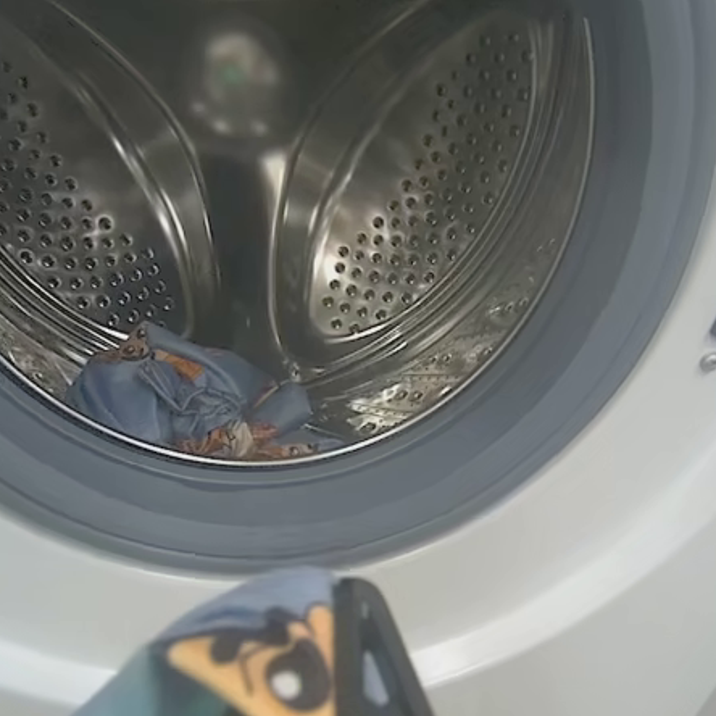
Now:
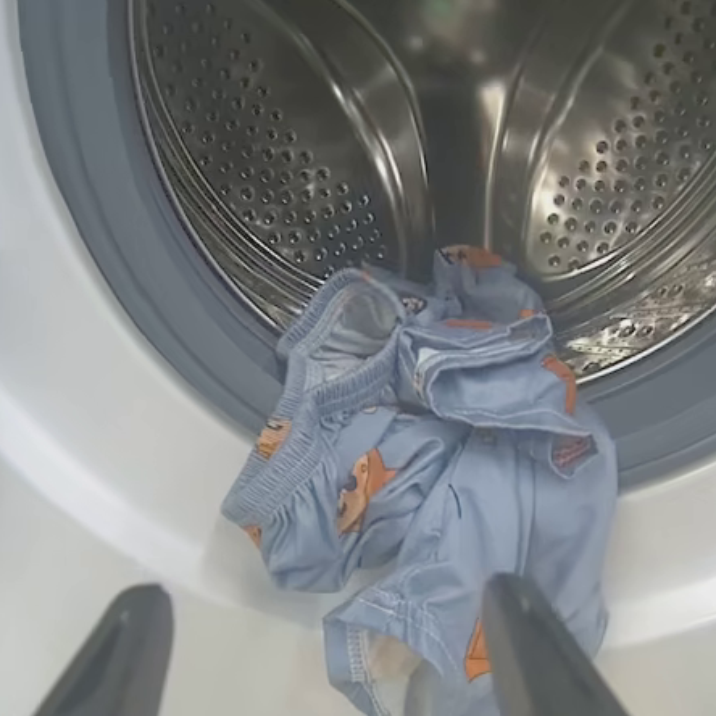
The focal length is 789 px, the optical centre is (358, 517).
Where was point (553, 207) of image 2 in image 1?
[335, 274]
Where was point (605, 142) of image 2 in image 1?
[381, 218]
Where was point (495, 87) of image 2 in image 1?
[276, 158]
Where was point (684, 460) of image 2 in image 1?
[426, 533]
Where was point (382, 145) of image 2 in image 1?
[165, 203]
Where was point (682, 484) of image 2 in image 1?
[427, 554]
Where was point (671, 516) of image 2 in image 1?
[418, 583]
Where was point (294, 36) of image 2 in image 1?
[77, 86]
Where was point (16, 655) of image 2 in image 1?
out of view
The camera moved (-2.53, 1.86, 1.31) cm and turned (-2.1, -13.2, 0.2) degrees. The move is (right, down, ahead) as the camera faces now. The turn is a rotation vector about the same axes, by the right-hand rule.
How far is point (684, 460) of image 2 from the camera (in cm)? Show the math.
Same point in image 1: (426, 533)
Lens distortion: small
Corrected for the turn = (426, 533) rotated by (2.1, 13.2, -0.2) degrees = (616, 503)
Shift in x = 616 - 684 = -68 px
Pixels from centre = 616 - 358 = 258 px
Depth = (focal length * move right - pixels from centre * move ahead) / shift = (789 * (-2.53) - 258 * 1.31) / (-68) = (-1996.17 - 337.98) / (-68) = -2334.15 / (-68) = 34.3 cm
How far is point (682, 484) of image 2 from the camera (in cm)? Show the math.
Same point in image 1: (427, 554)
Lens distortion: small
Corrected for the turn = (427, 554) rotated by (2.1, 13.2, -0.2) degrees = (617, 525)
Shift in x = 617 - 682 = -65 px
Pixels from centre = 617 - 358 = 259 px
Depth = (focal length * move right - pixels from centre * move ahead) / shift = (789 * (-2.53) - 259 * 1.31) / (-65) = (-1996.17 - 339.29) / (-65) = -2335.46 / (-65) = 35.9 cm
